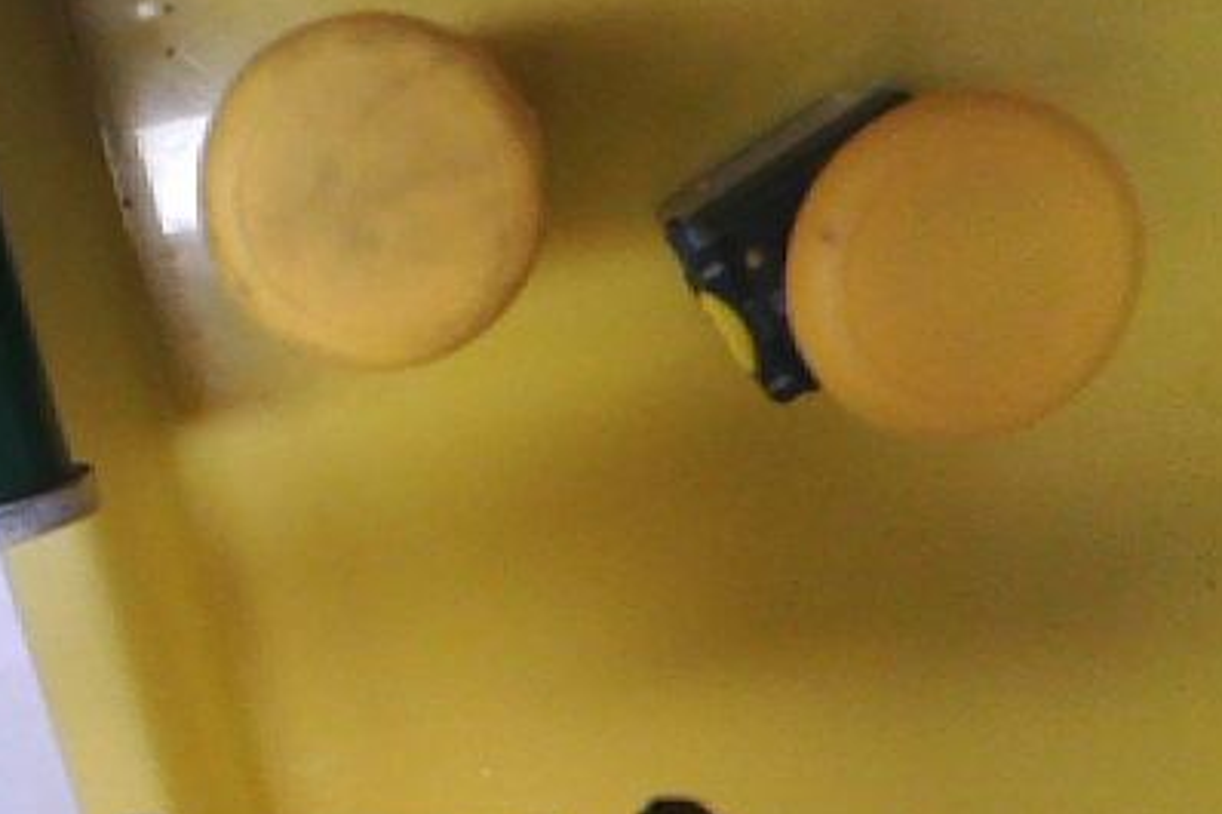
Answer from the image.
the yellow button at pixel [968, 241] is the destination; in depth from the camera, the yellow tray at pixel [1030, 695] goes closer
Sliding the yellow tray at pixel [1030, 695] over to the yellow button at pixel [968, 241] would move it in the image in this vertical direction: up.
